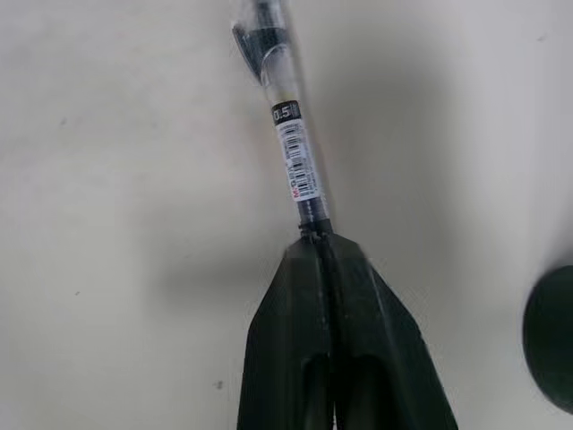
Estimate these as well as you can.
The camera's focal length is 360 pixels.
### Measure pixel (x=311, y=212) to pixel (x=168, y=372), straight line.
A. 23.3 cm
B. 45.9 cm
C. 6.0 cm
D. 11.9 cm
C

### Please report the distance between the lens and pixel (x=311, y=212).
A. 9.7 cm
B. 18.0 cm
C. 5.2 cm
D. 33.3 cm
A

### What is the distance between the camera and pixel (x=313, y=295)?
A. 10.6 cm
B. 26.6 cm
C. 16.8 cm
D. 6.7 cm
D

### Compute the depth of pixel (x=72, y=346) in camera coordinates.
A. 4.5 cm
B. 19.4 cm
C. 9.3 cm
D. 2.2 cm
C

### Work out how far pixel (x=217, y=284) is from the camera's viewpoint.
A. 10.4 cm
B. 19.7 cm
A

